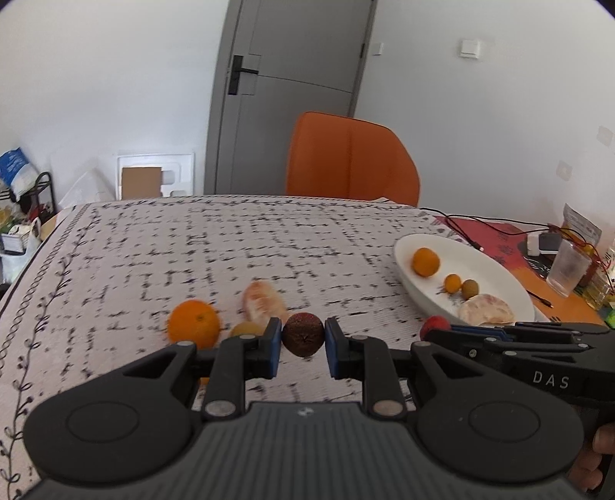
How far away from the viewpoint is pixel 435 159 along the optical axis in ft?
3.682

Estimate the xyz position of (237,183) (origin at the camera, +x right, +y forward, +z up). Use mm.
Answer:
(-407, 1660, 442)

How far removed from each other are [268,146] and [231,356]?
1.680 m

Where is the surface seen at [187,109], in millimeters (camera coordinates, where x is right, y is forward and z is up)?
(-645, 1329, 810)

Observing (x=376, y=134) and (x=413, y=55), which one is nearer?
(x=376, y=134)

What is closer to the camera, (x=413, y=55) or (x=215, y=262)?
(x=215, y=262)

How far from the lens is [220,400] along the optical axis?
0.062 metres

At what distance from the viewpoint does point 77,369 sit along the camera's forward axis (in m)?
0.151

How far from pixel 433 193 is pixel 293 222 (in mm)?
969

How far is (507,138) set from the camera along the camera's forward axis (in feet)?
2.522

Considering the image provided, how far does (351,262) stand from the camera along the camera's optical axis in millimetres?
354

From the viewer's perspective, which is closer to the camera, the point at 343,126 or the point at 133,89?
the point at 343,126

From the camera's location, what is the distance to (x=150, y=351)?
0.189m

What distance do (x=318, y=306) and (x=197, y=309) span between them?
0.124 m

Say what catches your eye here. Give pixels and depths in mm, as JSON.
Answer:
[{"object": "dark lychee", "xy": [303, 334], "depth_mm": 136}]

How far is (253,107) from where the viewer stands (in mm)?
1452

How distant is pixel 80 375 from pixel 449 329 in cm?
26.6

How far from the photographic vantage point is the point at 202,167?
153.2 centimetres
